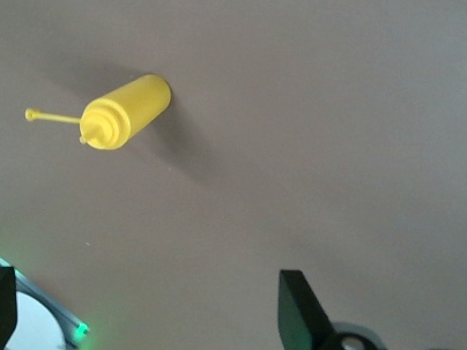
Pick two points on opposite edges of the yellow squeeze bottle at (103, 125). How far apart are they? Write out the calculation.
Actual size: about 4.7 cm
Edge pixels: (96, 99), (111, 149)
Apparent size = sqrt((111 - 96)^2 + (149 - 99)^2) = 52 px
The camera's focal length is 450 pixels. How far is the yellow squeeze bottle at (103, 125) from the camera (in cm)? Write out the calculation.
Distance from the camera = focal length * actual size / apparent size = 450 * 4.7 / 52 = 40.7 cm
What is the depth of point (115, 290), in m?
0.622
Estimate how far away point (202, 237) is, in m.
0.561
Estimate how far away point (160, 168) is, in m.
0.554
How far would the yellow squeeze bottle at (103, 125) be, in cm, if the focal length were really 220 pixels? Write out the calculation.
Distance from the camera = focal length * actual size / apparent size = 220 * 4.7 / 52 = 19.9 cm
